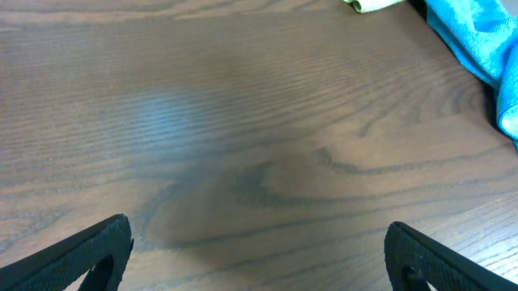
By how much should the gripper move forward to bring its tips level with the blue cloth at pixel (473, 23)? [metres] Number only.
0.292
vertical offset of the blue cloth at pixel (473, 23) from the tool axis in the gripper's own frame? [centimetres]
up by 7.4
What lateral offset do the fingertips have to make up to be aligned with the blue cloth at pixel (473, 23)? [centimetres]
right by 27.2
